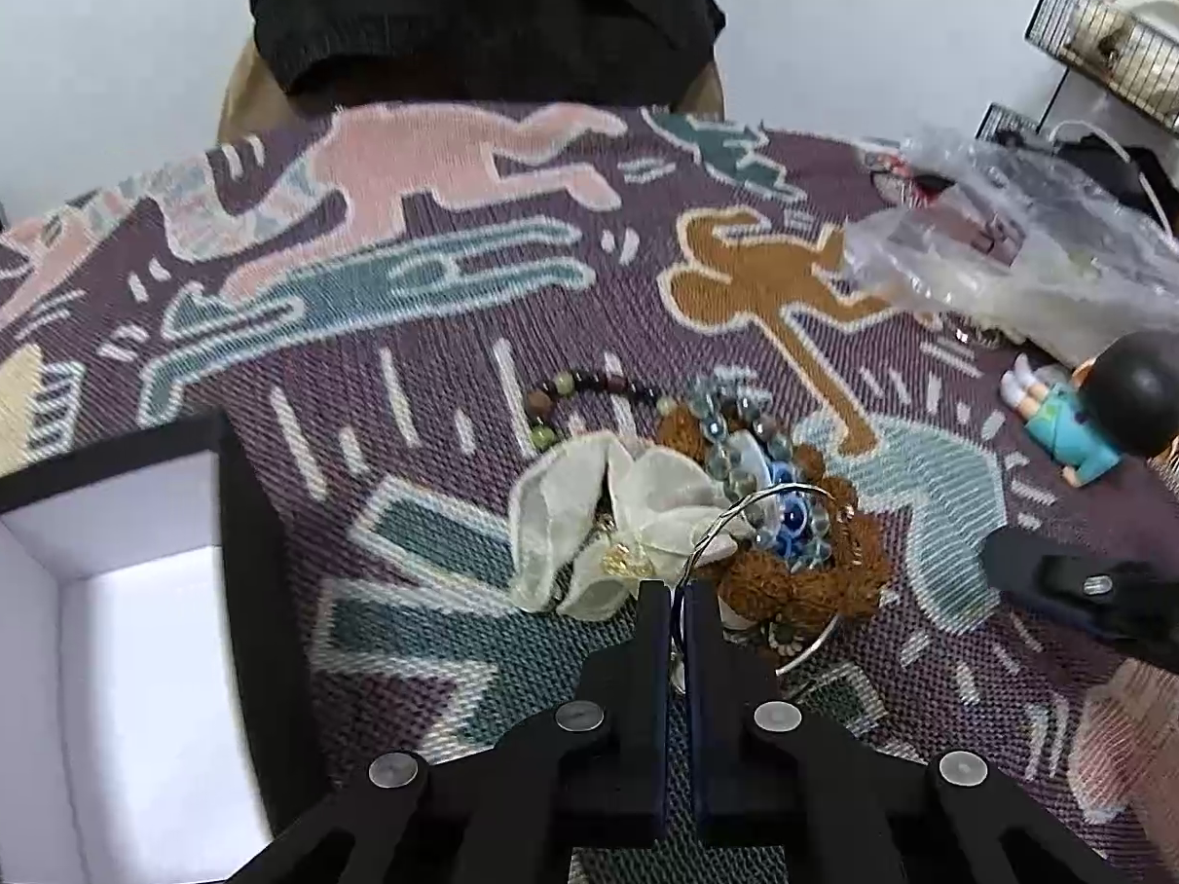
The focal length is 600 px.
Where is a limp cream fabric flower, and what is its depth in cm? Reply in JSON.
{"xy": [664, 497], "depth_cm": 17.0}
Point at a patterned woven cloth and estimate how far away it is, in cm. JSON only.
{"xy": [366, 281], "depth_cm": 25.0}
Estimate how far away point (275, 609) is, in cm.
12.5
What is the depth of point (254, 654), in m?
0.099
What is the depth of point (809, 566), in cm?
17.8
